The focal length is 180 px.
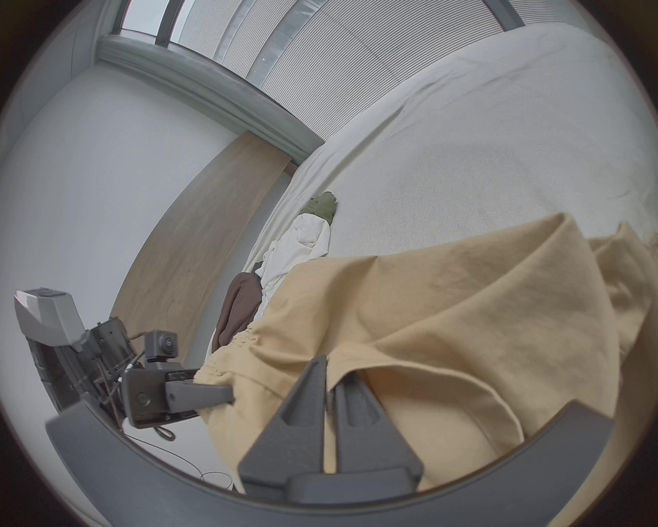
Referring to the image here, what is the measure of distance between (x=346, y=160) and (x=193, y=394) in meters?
0.526

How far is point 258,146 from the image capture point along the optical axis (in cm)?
101.5

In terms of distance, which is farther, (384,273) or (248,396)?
(384,273)

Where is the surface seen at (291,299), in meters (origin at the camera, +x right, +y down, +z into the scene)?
(-0.028, 0.027, 0.132)

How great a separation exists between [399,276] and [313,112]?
4.124 ft

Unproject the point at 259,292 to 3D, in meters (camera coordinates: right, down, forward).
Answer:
(-0.152, 0.061, 0.373)

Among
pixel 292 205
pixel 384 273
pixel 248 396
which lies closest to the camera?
pixel 248 396

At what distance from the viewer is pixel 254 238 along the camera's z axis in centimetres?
92.2

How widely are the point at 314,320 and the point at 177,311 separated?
2.693 ft

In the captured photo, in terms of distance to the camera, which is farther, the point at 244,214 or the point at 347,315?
the point at 244,214

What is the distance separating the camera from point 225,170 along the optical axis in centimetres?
85.7

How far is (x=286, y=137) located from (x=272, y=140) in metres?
0.114

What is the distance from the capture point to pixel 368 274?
13.9 cm

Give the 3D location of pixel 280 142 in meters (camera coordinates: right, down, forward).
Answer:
(-0.324, -0.821, 1.039)

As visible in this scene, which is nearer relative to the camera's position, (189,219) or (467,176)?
(467,176)

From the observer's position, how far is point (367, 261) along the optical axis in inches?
5.55

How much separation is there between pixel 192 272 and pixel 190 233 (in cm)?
18.8

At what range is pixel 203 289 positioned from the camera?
696 millimetres

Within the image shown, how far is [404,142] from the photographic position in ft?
0.875

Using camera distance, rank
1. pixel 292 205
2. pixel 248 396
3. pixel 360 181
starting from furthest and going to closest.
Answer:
pixel 292 205 > pixel 360 181 > pixel 248 396

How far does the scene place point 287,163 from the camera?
1127mm

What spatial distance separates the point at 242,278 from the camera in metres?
0.463

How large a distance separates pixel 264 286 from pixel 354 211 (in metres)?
0.226
